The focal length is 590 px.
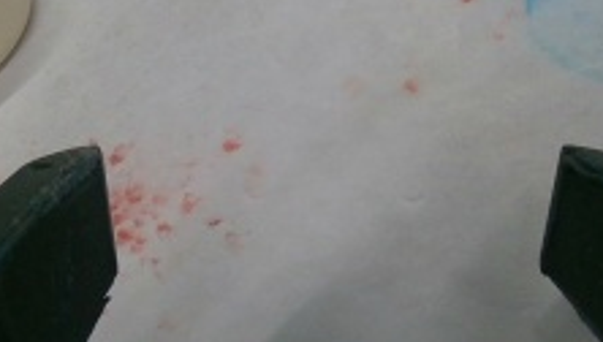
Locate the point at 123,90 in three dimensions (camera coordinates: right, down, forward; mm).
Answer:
(-50, -22, 169)

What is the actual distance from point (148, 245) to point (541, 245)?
0.284ft

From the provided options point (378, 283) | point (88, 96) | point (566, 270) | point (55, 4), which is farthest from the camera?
point (55, 4)

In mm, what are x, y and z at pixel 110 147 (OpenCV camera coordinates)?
(-51, -6, 159)

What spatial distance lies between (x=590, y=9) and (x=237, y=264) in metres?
0.10

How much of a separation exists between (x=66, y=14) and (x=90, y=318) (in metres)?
0.13

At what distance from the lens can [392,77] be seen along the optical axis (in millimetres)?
144

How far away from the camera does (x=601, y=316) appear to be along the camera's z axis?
0.08 m

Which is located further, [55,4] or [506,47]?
[55,4]

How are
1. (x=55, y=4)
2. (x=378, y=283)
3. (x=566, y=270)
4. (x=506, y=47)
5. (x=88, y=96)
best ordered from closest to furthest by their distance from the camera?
(x=566, y=270) < (x=378, y=283) < (x=506, y=47) < (x=88, y=96) < (x=55, y=4)

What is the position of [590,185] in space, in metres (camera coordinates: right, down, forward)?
(0.041, 0.002, 0.084)

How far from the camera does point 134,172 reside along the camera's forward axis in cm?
15.2

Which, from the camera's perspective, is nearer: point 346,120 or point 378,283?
point 378,283

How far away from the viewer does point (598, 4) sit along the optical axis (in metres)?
0.14

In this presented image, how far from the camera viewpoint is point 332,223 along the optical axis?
0.13 m

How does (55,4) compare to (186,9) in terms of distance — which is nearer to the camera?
(186,9)

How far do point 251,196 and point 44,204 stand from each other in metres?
0.06

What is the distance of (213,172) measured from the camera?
0.14 m

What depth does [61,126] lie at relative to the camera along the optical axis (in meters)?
0.17

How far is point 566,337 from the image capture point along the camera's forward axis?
0.337 ft

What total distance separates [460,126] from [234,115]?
0.184 ft

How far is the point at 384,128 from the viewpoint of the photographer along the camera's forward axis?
0.449 ft

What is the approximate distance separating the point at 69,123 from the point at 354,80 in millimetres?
82
